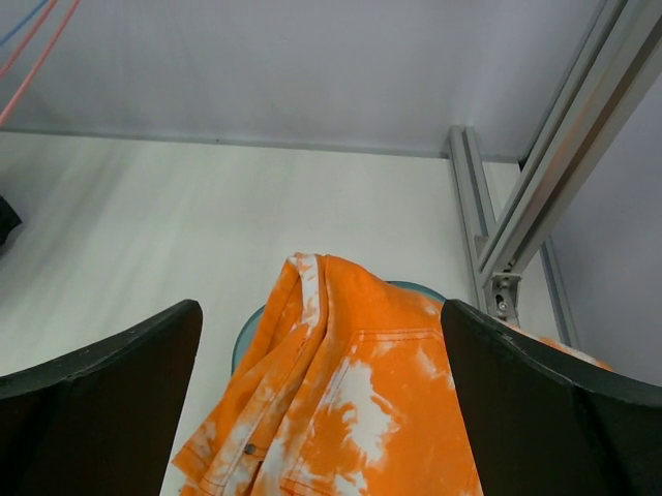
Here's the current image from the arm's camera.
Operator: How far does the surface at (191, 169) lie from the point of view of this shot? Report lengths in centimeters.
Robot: Depth: 68.8 cm.
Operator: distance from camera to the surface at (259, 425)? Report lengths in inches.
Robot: Around 11.5 in.
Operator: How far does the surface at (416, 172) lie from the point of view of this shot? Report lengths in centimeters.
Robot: I'd estimate 68.4 cm.
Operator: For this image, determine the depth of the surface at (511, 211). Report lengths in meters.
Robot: Maybe 0.427 m.
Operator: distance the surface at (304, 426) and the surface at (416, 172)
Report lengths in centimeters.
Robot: Approximately 49.2 cm.
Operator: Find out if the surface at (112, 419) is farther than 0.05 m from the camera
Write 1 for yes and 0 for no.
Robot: 1
